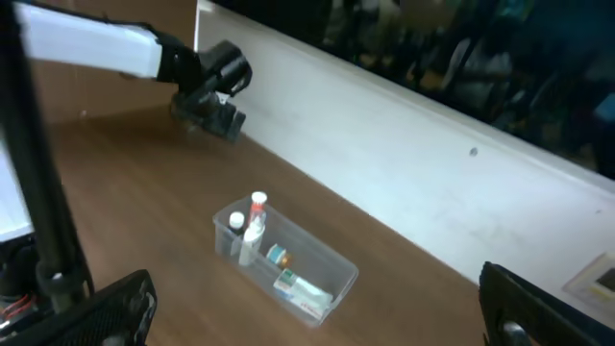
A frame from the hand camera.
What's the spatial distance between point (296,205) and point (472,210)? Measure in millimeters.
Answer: 484
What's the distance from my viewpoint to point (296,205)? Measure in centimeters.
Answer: 94.9
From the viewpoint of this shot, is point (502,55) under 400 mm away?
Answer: No
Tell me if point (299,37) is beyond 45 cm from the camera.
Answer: Yes
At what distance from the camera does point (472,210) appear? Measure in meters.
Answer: 0.815
